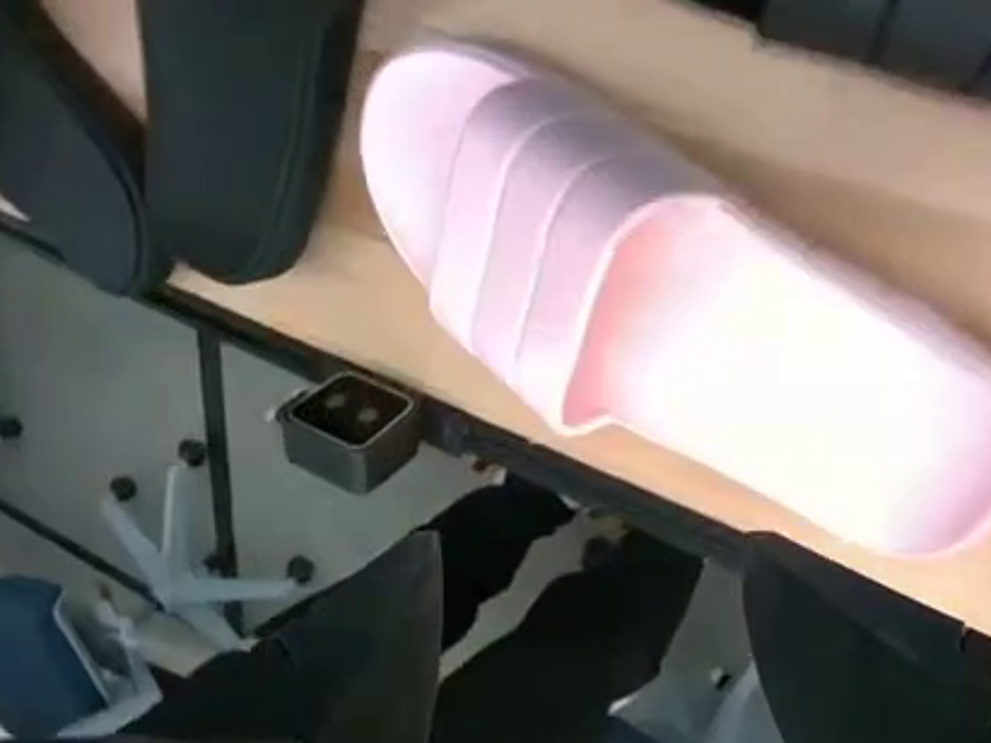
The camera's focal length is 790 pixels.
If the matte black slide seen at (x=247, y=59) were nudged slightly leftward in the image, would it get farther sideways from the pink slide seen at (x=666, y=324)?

Yes.

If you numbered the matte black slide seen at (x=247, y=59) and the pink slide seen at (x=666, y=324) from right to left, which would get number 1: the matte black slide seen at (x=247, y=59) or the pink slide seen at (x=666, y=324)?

The pink slide.

